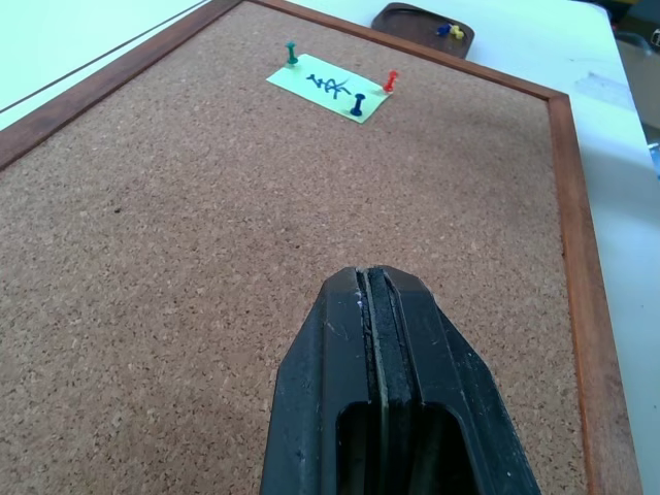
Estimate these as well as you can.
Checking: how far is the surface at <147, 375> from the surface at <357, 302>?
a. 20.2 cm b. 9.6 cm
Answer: b
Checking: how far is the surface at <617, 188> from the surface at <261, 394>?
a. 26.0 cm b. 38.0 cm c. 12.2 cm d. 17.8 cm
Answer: a
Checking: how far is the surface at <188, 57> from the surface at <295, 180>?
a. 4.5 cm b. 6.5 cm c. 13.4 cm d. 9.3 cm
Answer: c
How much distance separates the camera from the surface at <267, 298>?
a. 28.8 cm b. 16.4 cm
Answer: b
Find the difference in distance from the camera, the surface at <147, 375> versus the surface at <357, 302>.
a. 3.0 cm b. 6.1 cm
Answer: b
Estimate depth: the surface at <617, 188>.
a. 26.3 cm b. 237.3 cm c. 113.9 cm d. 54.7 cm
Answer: a
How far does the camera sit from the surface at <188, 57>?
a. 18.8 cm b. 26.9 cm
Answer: b
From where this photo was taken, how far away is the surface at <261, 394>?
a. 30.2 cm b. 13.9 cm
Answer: b
